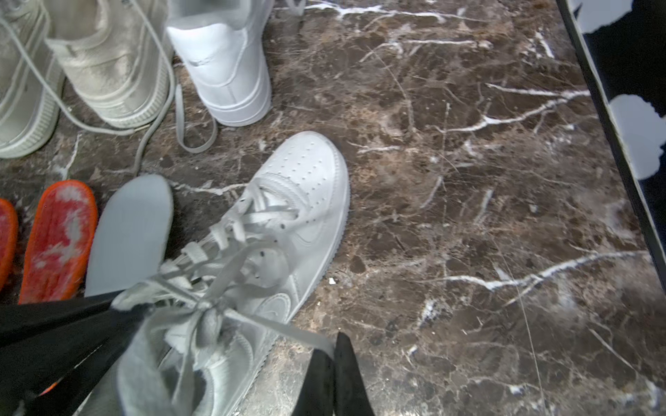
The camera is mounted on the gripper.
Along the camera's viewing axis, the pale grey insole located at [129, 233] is 24.4 cm out.
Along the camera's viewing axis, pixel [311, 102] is 28.7 cm out.
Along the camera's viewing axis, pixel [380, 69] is 29.4 cm out.
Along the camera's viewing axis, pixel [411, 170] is 26.2 cm out.
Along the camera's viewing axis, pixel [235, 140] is 27.9 cm out.
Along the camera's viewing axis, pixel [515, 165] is 25.9 cm out.
